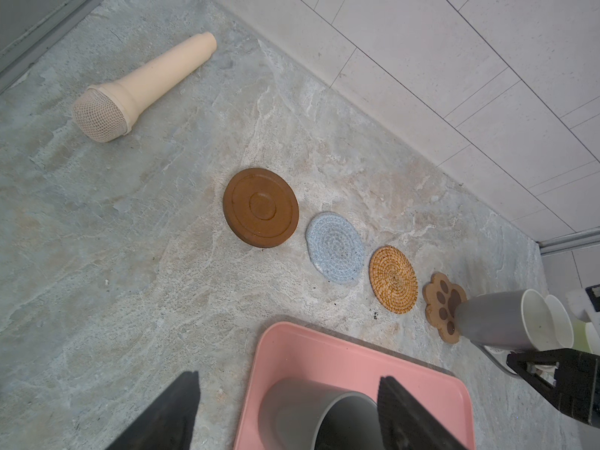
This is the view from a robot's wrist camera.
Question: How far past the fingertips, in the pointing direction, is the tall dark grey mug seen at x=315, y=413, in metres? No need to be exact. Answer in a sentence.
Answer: To be level with the tall dark grey mug seen at x=315, y=413, the gripper must still advance 0.06m.

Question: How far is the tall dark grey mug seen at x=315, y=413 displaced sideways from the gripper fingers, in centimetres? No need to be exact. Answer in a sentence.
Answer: To line the gripper up with the tall dark grey mug seen at x=315, y=413, it needs to move 2cm to the right.

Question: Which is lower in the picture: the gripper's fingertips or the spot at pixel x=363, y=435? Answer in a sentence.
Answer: The spot at pixel x=363, y=435 is lower in the picture.

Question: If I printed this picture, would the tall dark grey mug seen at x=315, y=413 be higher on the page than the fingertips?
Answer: No.

